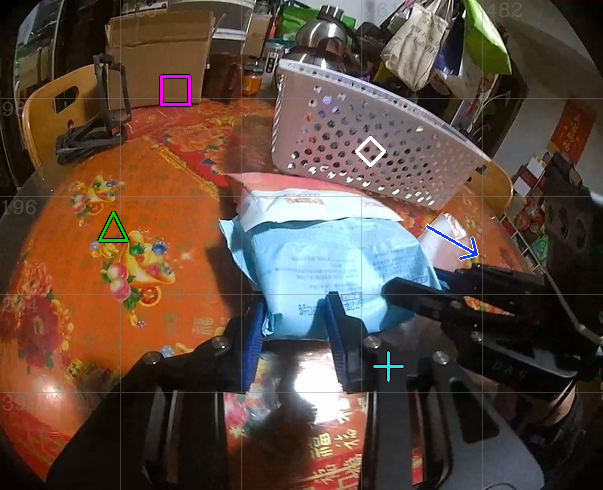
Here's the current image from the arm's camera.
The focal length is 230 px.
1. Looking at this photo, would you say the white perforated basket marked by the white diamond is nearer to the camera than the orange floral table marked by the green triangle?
no
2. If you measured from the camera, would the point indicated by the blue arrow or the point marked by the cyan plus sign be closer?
Going with the point marked by the cyan plus sign.
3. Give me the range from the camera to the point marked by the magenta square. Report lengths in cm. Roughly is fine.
34 cm.
